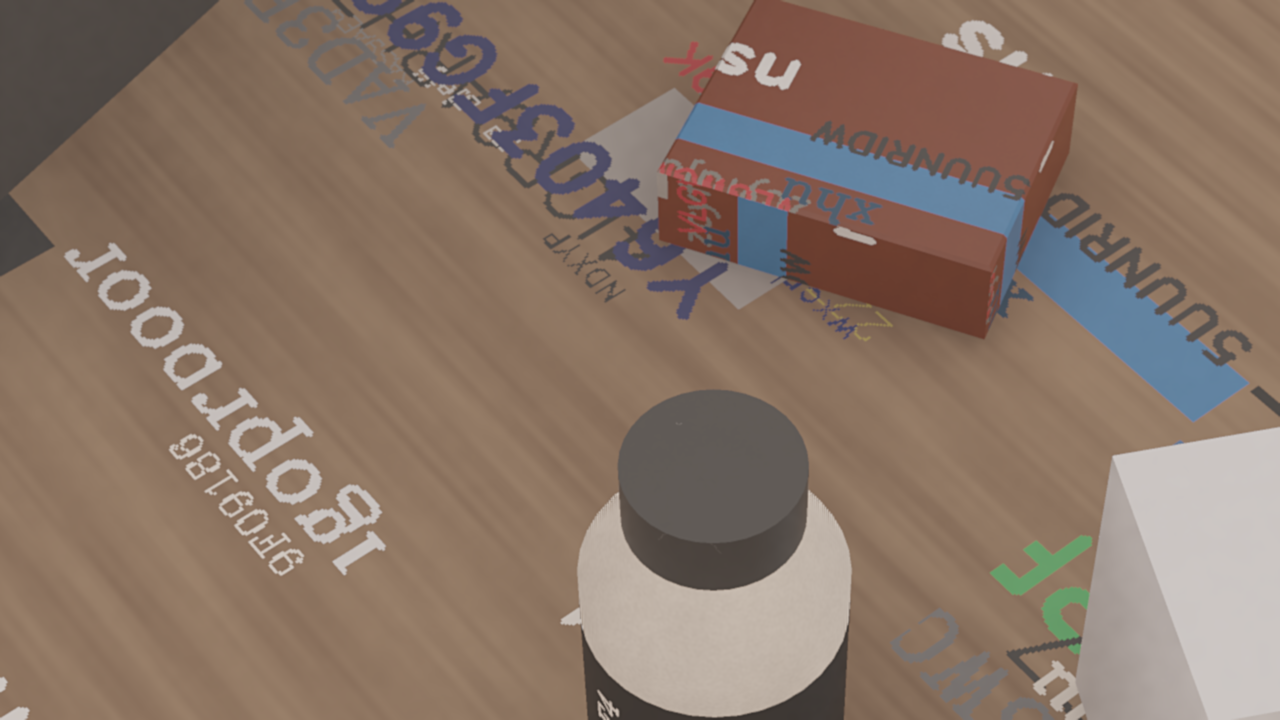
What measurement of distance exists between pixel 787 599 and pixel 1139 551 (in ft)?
0.200

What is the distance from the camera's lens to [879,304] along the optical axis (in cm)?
60.5

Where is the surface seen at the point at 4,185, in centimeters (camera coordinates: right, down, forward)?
(-13.4, -3.7, 63.0)

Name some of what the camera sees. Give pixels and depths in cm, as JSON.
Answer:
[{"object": "box", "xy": [867, 164], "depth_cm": 60.1}]

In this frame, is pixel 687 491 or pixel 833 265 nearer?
pixel 687 491

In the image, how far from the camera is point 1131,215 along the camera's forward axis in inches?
24.45

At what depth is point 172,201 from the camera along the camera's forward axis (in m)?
0.630

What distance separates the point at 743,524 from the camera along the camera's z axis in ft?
1.507

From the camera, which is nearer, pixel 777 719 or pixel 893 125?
pixel 777 719

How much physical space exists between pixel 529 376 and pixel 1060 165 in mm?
122

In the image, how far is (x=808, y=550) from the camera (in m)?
0.476

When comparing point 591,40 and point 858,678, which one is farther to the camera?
point 591,40

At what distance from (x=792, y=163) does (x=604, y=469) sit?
0.243 feet

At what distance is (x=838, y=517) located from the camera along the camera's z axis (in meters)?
0.575

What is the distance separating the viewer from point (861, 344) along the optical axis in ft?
1.973

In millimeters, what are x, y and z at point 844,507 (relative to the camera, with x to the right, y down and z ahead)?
(40, 29, 576)

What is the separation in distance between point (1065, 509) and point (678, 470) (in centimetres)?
13.3

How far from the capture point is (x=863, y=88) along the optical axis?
0.615 metres
